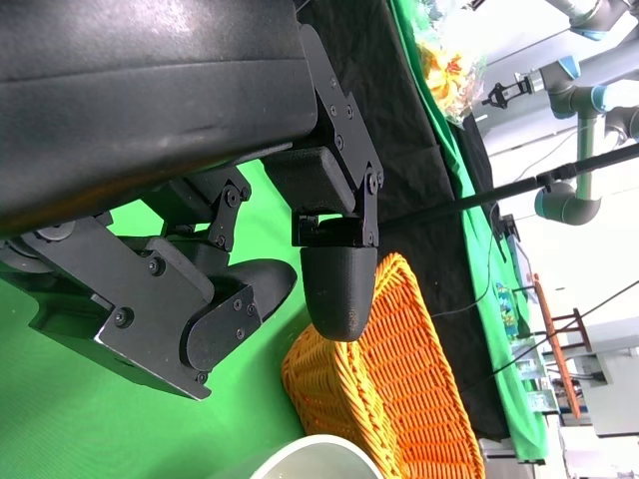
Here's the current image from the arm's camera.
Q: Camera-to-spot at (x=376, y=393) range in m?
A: The camera is 0.44 m from the spot at (x=376, y=393).
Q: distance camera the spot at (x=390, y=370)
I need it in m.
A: Maybe 0.44 m.
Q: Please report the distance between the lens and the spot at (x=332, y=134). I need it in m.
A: About 0.11 m from the camera.
